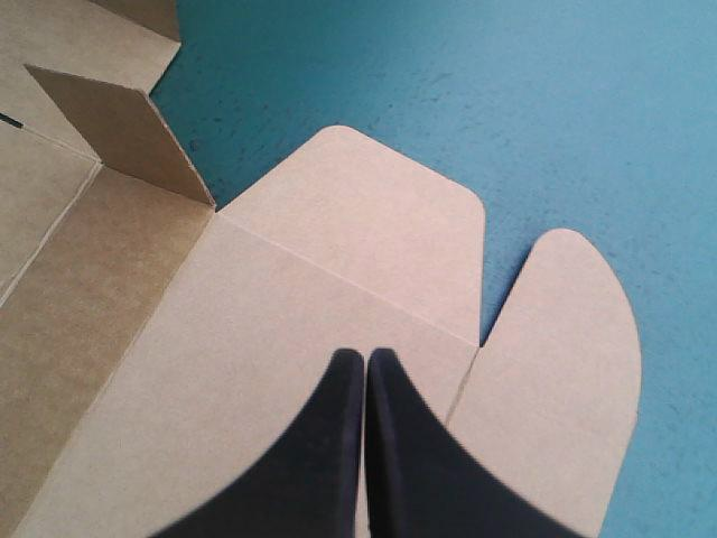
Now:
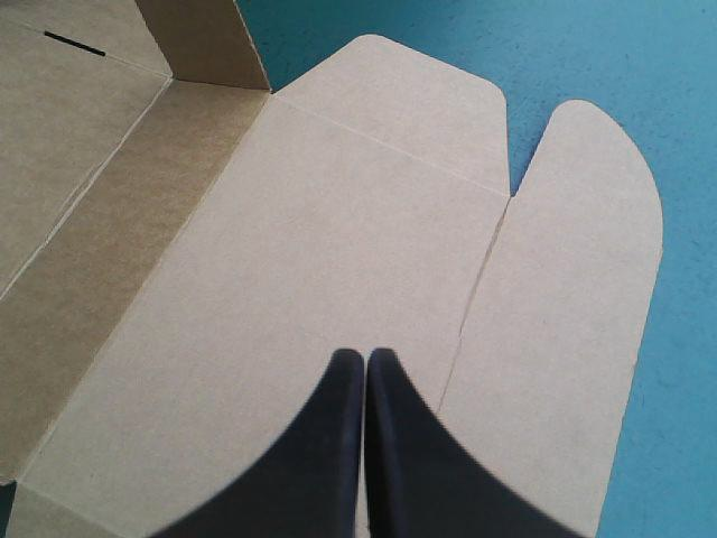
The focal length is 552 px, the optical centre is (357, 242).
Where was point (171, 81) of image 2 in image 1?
[101, 167]
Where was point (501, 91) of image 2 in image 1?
[482, 203]
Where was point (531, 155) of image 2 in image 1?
[507, 291]
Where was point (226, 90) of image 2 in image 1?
[166, 191]
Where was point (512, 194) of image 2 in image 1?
[481, 344]
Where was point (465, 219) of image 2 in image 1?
[428, 371]
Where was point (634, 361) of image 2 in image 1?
out of view
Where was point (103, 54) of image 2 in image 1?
[20, 125]
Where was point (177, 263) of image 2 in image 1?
[102, 423]
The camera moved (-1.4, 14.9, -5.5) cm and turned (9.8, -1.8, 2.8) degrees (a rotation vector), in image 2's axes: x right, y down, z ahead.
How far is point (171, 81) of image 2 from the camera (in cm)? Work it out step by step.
Same point in image 1: (101, 167)
Lens distortion: small
Without the rotation = (101, 167) rotated by (-9.8, 1.8, -2.8) degrees = (122, 274)
Shift in y = 274 - 81 = 193 px
Pixels from centre = 274 - 242 = 32 px
Depth = (focal length * move down - pixels from centre * move ahead) / shift = (552 * 14.9 - 32 * (-5.5)) / 193 = (8224.8 - (-176)) / 193 = 8400.8 / 193 = 43.5 cm
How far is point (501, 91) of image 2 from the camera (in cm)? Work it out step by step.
Same point in image 1: (482, 203)
Lens distortion: small
Without the rotation = (482, 203) rotated by (-9.8, 1.8, -2.8) degrees = (501, 291)
Shift in y = 291 - 91 = 200 px
Pixels from centre = 291 - 242 = 49 px
Depth = (focal length * move down - pixels from centre * move ahead) / shift = (552 * 14.9 - 49 * (-5.5)) / 200 = (8224.8 - (-269.5)) / 200 = 8494.3 / 200 = 42.5 cm
